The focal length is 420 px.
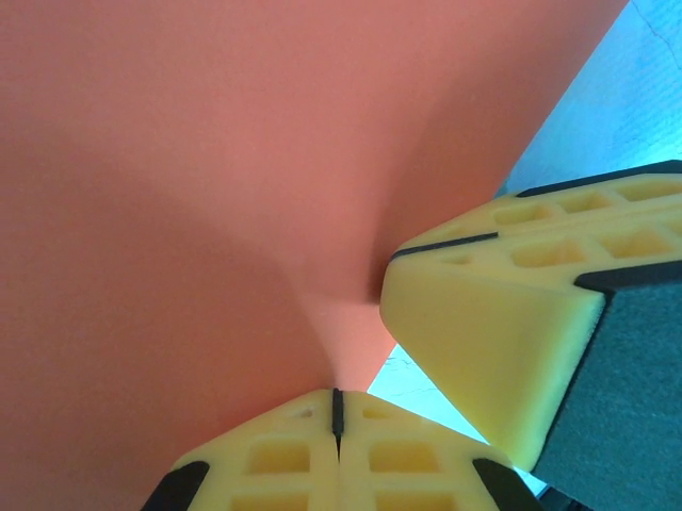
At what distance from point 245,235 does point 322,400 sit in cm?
3.8

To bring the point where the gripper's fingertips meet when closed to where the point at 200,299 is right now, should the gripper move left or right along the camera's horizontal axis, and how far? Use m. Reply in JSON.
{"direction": "left", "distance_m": 0.022}

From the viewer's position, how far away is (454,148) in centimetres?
8.9

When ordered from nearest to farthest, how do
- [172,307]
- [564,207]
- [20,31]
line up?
[20,31], [172,307], [564,207]

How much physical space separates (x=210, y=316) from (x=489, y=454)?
4.9 centimetres

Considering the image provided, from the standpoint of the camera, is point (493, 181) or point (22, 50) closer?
point (22, 50)

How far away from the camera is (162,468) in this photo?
0.236 feet

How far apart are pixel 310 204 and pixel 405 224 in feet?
0.082

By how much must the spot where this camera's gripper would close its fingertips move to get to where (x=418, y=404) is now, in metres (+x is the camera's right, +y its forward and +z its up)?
(0.023, 0.026, -0.007)

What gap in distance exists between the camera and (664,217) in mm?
69

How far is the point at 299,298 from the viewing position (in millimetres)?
78

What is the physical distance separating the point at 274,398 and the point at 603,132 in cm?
12.8

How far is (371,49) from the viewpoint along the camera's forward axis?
69 millimetres

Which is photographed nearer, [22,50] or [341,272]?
[22,50]

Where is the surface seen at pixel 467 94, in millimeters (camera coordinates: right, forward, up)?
(27, 86, 34)

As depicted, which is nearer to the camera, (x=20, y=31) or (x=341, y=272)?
(x=20, y=31)

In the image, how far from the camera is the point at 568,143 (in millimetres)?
121

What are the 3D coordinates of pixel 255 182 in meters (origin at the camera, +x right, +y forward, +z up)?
(-0.012, 0.065, 0.011)

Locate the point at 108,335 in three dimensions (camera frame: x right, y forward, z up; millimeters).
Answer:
(-32, 59, -11)

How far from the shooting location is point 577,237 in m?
0.071

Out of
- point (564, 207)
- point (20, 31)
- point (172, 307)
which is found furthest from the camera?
point (564, 207)

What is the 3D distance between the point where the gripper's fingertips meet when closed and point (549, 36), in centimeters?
9.8

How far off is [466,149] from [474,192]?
0.039 ft

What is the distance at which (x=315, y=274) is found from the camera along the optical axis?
0.078 metres

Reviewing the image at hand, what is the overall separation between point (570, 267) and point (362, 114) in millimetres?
42

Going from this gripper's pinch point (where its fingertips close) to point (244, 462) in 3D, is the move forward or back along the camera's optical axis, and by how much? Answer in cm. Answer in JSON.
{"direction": "back", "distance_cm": 2.8}

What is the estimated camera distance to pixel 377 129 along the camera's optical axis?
75 mm
